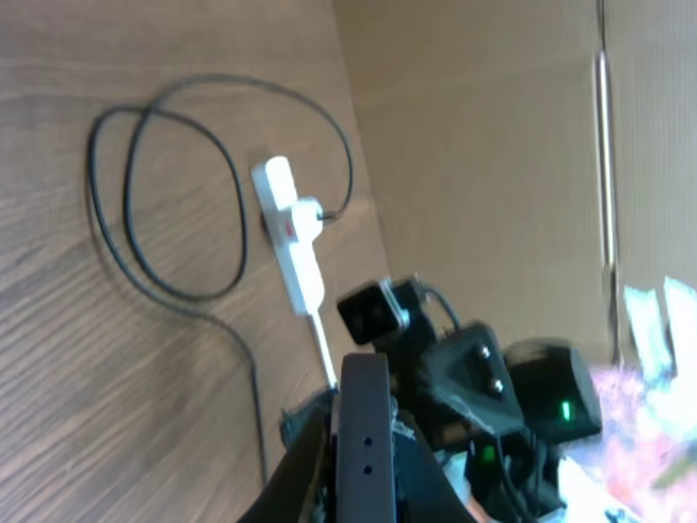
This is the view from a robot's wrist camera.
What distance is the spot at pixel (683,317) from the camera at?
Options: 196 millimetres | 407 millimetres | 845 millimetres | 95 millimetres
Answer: 845 millimetres
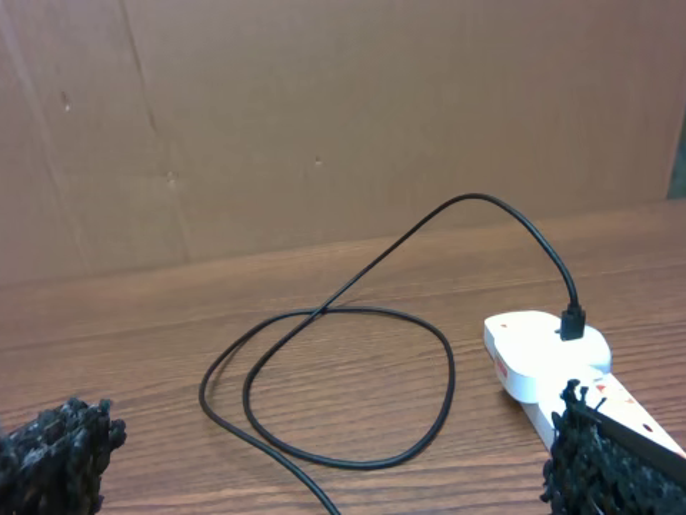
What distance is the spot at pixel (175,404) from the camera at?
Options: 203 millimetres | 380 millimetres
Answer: 380 millimetres
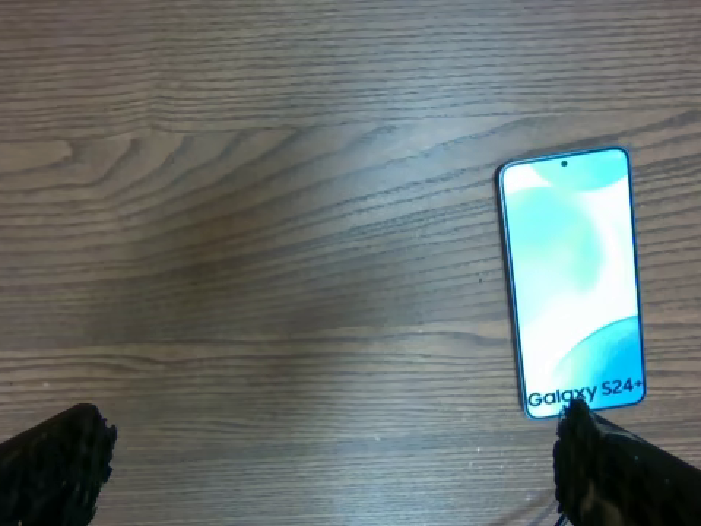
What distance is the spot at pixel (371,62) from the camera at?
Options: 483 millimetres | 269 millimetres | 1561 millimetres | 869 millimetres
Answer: 269 millimetres
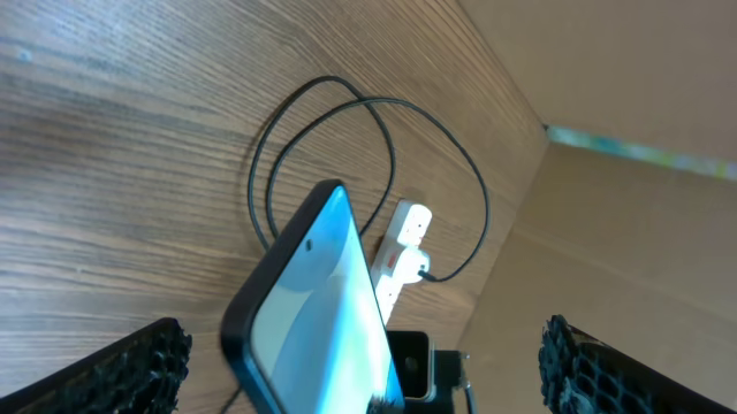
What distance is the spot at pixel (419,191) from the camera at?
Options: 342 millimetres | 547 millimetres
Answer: 547 millimetres
